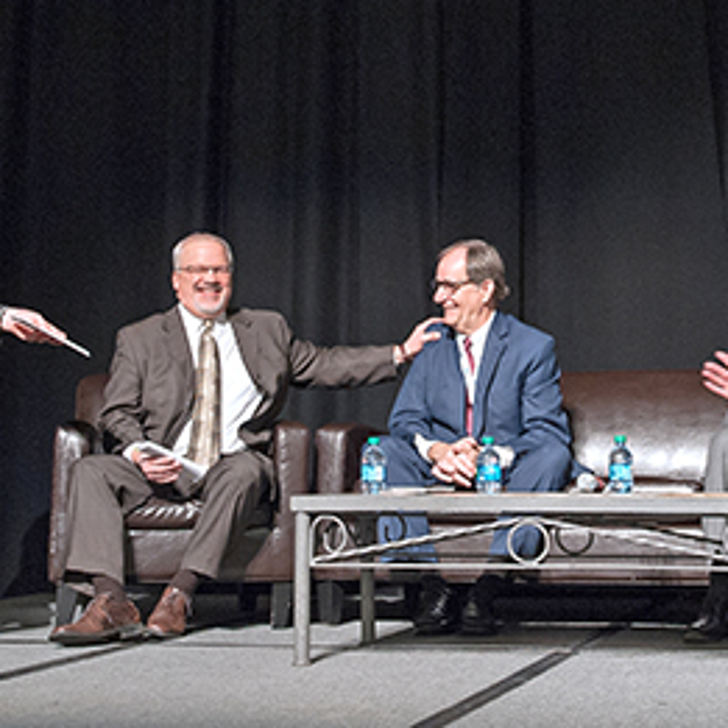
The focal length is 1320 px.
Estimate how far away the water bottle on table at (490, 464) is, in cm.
297.7
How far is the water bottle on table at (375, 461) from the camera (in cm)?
309.4
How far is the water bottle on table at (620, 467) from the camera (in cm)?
289.6
